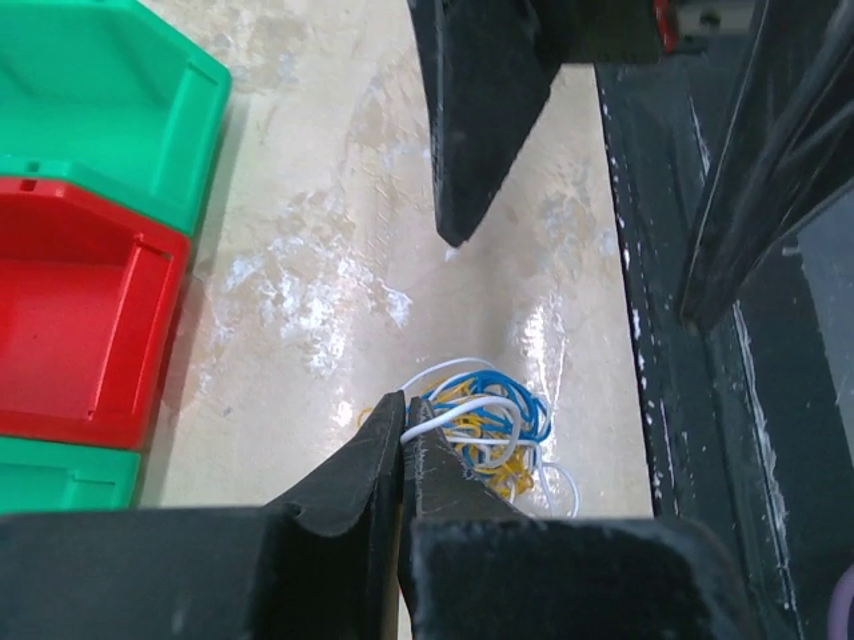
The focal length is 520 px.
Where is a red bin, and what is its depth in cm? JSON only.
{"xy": [90, 270], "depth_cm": 31.7}
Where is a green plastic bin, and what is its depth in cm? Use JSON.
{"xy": [114, 100], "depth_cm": 35.0}
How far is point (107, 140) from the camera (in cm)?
34.9
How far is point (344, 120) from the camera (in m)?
0.36
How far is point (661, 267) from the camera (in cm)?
32.4
